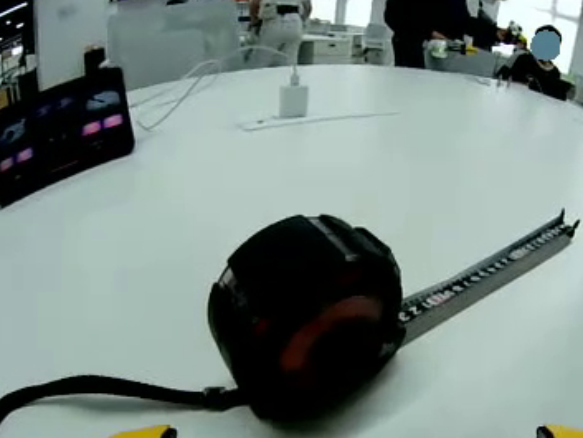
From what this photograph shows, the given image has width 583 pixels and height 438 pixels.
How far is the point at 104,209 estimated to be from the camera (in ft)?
1.064

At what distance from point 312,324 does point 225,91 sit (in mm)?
740

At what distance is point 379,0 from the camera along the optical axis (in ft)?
16.821

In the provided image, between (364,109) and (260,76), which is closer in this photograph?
(364,109)

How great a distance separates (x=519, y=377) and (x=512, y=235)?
162 millimetres

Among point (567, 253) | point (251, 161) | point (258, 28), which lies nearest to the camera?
point (567, 253)

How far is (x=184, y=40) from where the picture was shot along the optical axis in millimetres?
1044

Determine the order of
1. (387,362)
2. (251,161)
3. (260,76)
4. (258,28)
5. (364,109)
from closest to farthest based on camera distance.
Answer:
1. (387,362)
2. (251,161)
3. (364,109)
4. (260,76)
5. (258,28)

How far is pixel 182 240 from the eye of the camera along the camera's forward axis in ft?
0.897

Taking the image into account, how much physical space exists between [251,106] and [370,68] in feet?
2.270

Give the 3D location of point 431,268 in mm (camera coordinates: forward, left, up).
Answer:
(237, -101, -35)

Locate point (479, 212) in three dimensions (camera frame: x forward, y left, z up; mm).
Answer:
(307, -182, 11)

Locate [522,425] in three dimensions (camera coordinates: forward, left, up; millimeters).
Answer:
(126, -115, -105)

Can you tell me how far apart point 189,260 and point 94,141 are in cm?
30.0

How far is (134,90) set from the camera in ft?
2.976

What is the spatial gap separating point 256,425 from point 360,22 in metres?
6.540

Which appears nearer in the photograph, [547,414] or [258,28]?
[547,414]

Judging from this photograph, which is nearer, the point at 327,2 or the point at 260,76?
the point at 260,76

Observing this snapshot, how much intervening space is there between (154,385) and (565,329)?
260 mm

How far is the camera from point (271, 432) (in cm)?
14.1

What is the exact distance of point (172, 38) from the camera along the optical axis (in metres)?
1.021

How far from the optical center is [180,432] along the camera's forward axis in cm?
14.1

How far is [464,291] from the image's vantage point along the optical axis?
20.3 centimetres
